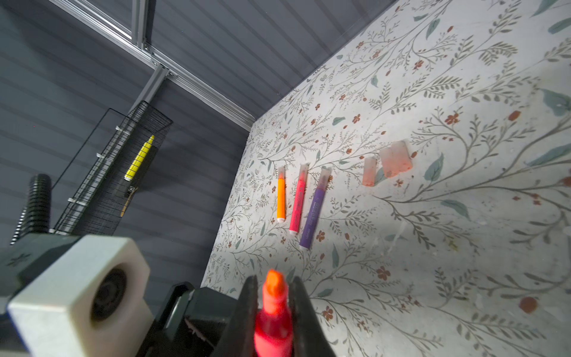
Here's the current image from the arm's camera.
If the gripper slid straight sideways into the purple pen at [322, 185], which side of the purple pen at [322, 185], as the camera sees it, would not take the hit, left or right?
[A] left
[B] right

[B]

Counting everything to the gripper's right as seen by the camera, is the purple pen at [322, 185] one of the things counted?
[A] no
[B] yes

[B]

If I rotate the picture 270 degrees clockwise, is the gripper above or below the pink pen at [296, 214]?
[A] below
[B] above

[A]

